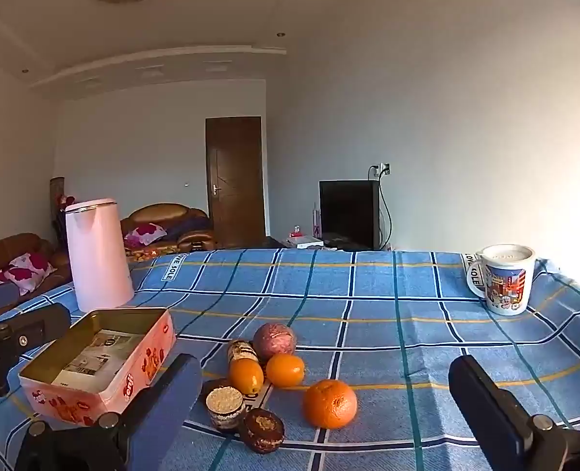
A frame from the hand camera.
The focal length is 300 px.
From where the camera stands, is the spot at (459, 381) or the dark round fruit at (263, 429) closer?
Closer: the spot at (459, 381)

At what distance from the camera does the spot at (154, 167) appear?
4.044 m, roughly.

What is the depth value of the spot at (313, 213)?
The spot at (313, 213) sits about 3.046 m away.

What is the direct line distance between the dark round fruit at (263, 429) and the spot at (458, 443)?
Around 0.157 m, point to point.

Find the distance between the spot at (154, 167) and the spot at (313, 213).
The distance is about 2.599 m.

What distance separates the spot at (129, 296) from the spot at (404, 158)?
That's roughly 1.609 m.

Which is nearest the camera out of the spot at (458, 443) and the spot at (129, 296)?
That's the spot at (458, 443).

